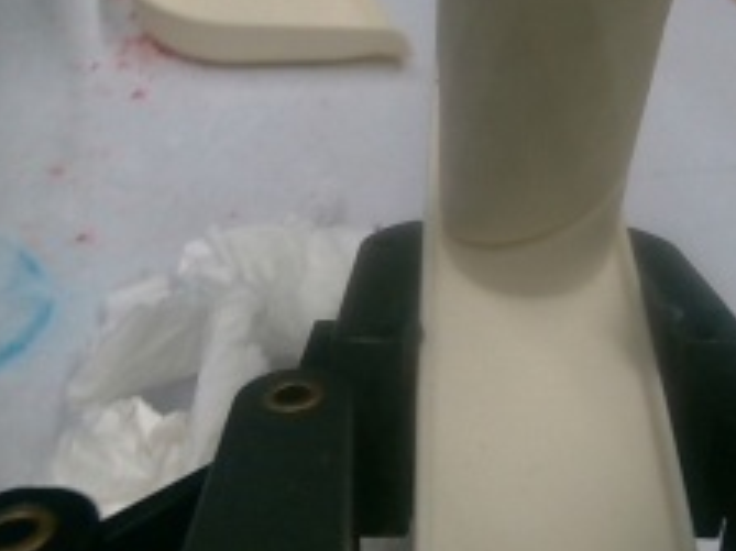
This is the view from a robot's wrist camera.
What's the range from the camera to pixel (401, 249)? -> 9.9 centimetres
nearer the camera? pixel (282, 206) or pixel (608, 265) -> pixel (608, 265)
I'd like to know the distance between pixel (298, 473) and pixel (381, 410). -> 1.8 centimetres
Give the depth of pixel (381, 410) relative to the camera. -> 7.8 centimetres
distance from pixel (608, 265) to pixel (401, 249)? -> 2.8 centimetres
Depth of pixel (592, 120) from the viewer? -> 8.0 centimetres
Of pixel (618, 143) and pixel (298, 473), is the latter farther from the camera? Return a boolean. -> false
